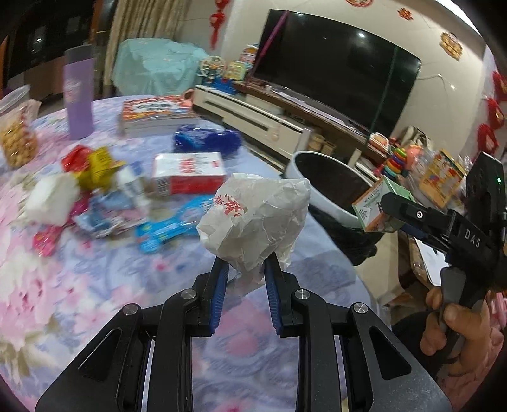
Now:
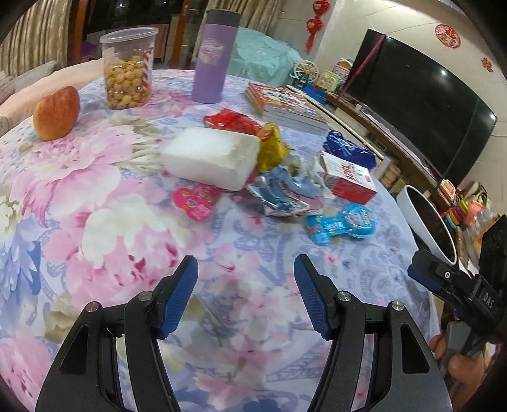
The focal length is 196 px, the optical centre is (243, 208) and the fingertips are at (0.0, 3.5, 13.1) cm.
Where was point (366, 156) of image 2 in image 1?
[225, 138]
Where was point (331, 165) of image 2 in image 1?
[166, 165]
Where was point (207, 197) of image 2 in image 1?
[53, 235]
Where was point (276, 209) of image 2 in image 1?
[95, 231]
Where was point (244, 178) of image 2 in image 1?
[65, 213]
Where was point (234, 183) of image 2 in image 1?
[57, 219]
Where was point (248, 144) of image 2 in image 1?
[61, 184]
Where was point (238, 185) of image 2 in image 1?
[61, 220]
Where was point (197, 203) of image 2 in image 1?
[46, 242]
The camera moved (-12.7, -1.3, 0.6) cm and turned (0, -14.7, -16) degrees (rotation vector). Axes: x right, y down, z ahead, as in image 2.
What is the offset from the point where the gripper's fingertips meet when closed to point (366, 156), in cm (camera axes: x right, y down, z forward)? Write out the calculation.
Same point in image 1: (225, 138)
Lens distortion: too large to triangulate
Depth ≈ 26.6 cm
Right of the camera ≈ 20.0 cm
Down from the camera ≈ -8.6 cm
From the fingertips = (right, down, depth) − fingertips = (20.0, -8.6, 26.6) − (0.0, 3.5, 13.1) = (20.0, -12.1, 13.5) cm
Between the fingers? no
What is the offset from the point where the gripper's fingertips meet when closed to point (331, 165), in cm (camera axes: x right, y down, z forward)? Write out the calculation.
Same point in image 1: (166, 165)
Lens distortion: too large to triangulate
Depth ≈ 22.0 cm
Right of the camera ≈ 10.8 cm
Down from the camera ≈ -5.3 cm
From the fingertips = (right, down, depth) − fingertips = (10.8, -5.3, 22.0) − (0.0, 3.5, 13.1) = (10.8, -8.8, 8.9) cm
Between the fingers? no
